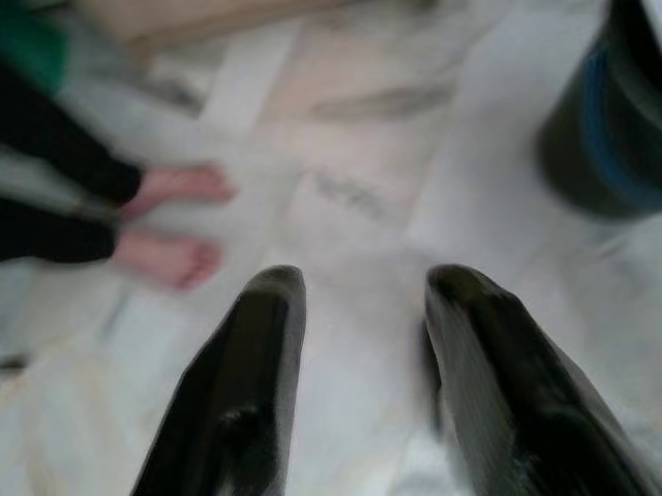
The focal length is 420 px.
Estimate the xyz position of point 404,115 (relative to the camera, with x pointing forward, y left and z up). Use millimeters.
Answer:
(768, -131, 241)

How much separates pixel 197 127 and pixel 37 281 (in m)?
0.43

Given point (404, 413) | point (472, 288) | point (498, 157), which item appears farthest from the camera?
point (498, 157)

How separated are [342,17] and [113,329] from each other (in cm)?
73.3

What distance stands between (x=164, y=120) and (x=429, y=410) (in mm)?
697

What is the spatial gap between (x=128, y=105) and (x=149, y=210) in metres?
0.22

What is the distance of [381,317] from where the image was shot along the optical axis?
652 mm

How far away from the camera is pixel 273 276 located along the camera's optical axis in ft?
0.29

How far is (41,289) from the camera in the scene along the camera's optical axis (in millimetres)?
799

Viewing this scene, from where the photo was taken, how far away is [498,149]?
0.74 meters

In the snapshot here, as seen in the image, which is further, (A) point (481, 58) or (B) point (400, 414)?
(A) point (481, 58)

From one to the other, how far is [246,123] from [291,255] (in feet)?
0.91

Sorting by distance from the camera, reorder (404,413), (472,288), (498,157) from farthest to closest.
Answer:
(498,157), (404,413), (472,288)

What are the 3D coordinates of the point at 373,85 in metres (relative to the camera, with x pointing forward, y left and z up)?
(0.785, -0.076, 0.303)

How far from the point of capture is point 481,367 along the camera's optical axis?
0.07m

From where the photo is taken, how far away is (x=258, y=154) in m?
0.77

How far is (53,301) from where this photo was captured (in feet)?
2.60

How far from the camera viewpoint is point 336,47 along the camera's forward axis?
2.646 feet

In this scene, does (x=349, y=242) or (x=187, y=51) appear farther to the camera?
(x=187, y=51)

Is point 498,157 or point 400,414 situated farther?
point 498,157

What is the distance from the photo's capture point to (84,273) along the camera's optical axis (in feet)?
2.59

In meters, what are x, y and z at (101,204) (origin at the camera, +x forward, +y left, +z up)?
(0.719, 0.398, 0.074)

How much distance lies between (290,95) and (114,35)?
1.042ft
